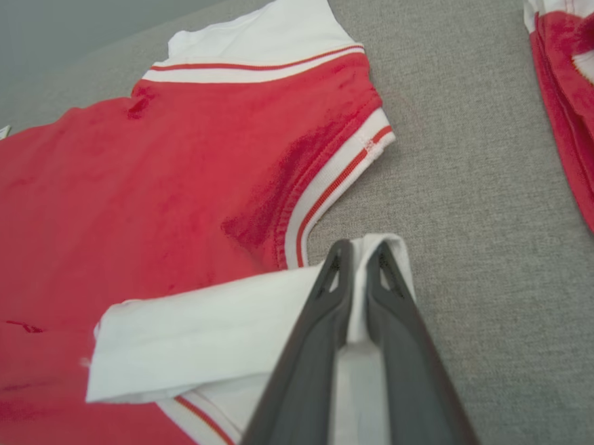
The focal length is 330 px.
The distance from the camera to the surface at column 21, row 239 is 10.0 inches.
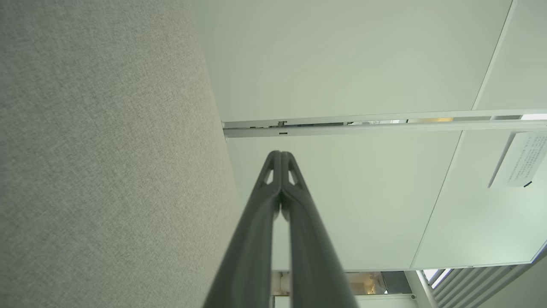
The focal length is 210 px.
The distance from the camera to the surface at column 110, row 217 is 6.8 inches.
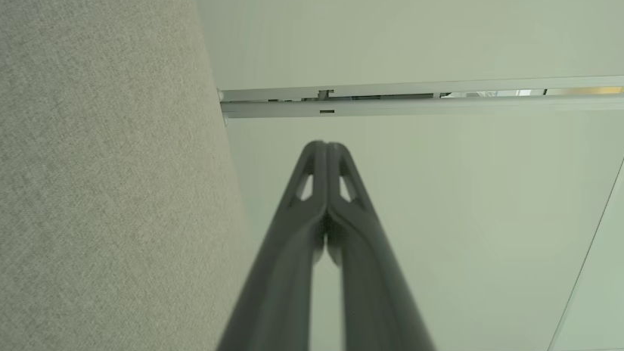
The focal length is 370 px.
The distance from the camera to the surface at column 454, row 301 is 48.2 inches.
